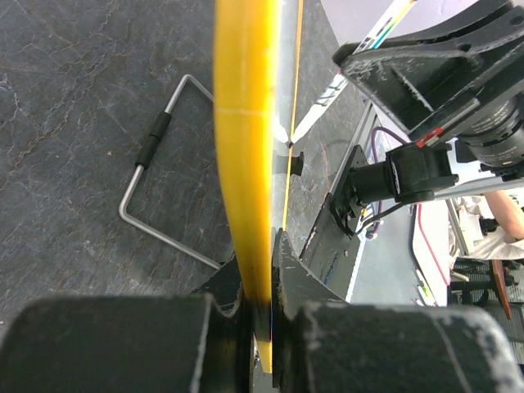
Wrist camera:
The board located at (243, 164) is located 9.1 centimeters from the end effector's fingertips.
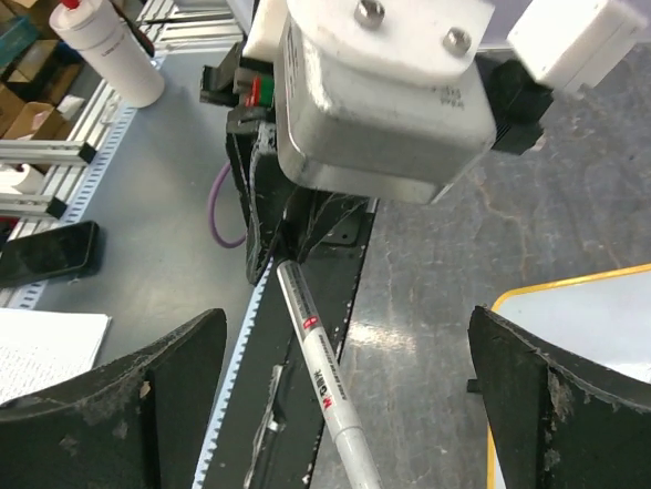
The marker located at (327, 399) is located 2.8 centimeters from the end effector's fingertips.
